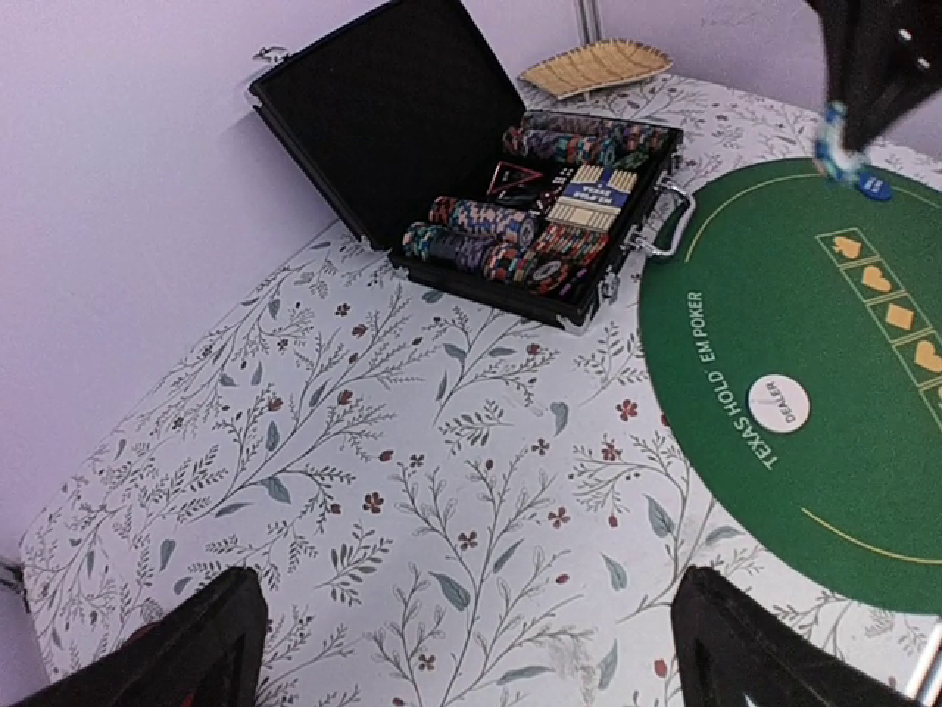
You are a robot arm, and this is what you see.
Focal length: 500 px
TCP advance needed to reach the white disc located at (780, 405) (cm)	20
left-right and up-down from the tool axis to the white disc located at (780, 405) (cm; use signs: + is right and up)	22, -8
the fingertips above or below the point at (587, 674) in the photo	above
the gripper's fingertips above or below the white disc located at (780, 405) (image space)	below
